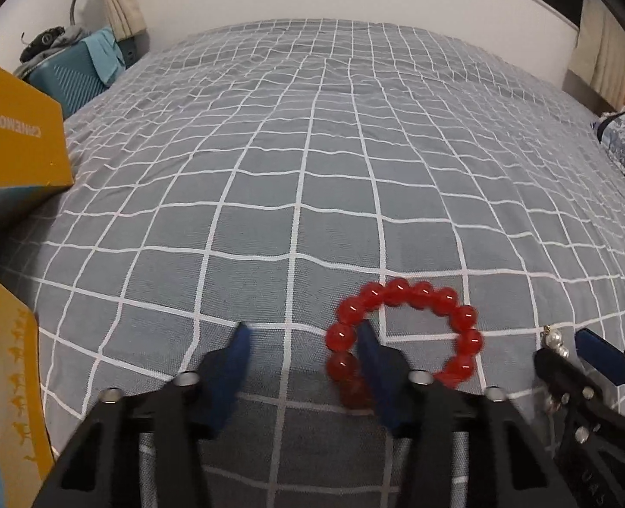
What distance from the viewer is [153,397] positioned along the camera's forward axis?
0.063 meters

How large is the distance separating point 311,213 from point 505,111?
0.526 meters

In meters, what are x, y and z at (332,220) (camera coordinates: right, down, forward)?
(0.012, -0.020, 0.154)

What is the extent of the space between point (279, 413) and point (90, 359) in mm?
104

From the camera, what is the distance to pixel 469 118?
0.308 meters

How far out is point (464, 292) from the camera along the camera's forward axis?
0.408ft

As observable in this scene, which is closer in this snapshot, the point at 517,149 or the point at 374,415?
the point at 374,415

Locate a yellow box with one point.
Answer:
(7, 134)

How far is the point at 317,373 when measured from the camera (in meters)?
0.103

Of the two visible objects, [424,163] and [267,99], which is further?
[267,99]

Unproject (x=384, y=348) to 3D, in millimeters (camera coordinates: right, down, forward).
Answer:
(27, 35, 92)

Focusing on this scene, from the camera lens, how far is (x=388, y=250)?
0.466 ft

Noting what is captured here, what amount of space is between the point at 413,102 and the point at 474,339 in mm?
344

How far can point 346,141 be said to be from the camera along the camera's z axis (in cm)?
22.0

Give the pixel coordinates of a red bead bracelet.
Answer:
[404,293]

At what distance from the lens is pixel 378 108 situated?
0.959 feet

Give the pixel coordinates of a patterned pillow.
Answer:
[624, 146]

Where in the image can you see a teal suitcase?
[67,82]

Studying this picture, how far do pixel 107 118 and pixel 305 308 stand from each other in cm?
54.5

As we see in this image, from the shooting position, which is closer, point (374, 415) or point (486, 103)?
point (374, 415)

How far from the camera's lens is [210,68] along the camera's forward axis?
0.465m

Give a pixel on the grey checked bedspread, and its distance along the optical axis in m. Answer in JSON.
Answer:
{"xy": [305, 177], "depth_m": 0.179}
